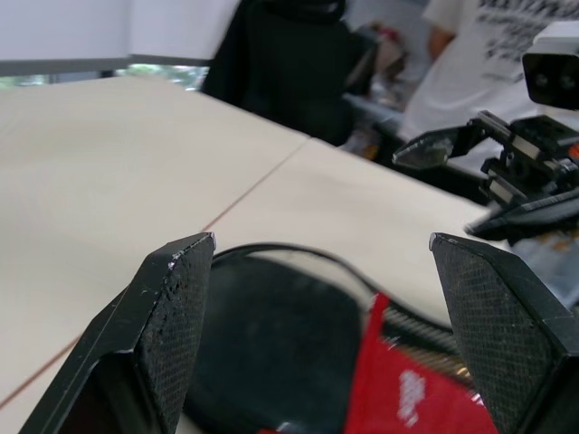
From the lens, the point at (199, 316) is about 0.09 m away.
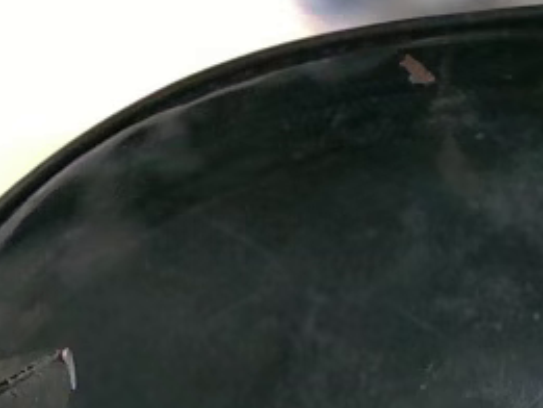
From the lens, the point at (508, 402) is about 0.11 m away.
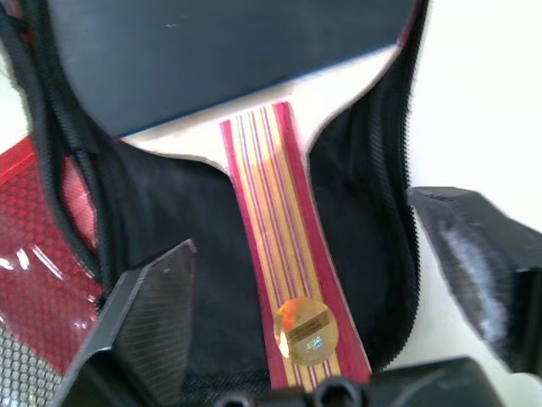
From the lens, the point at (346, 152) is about 0.13 m away.
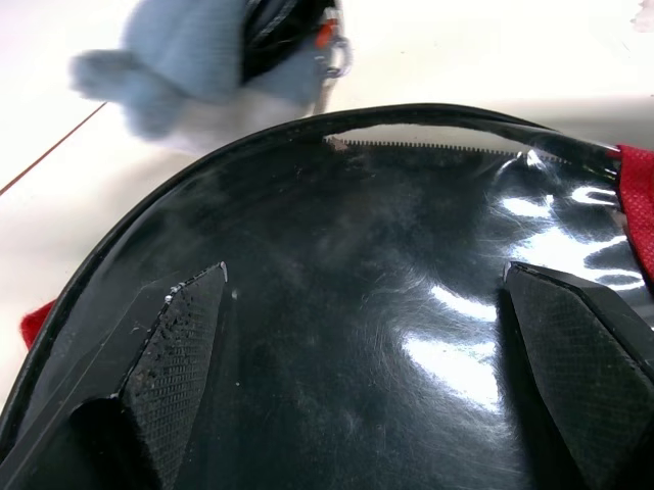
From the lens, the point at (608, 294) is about 0.07 m away.
